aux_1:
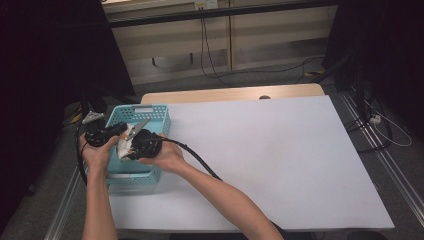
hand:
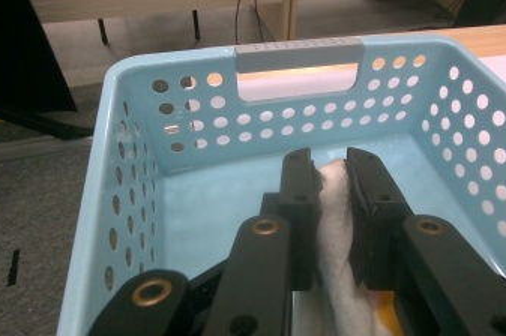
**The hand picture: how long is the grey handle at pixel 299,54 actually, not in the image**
Approx. 7.7 centimeters

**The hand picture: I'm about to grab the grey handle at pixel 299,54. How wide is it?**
Approx. 1.6 centimeters

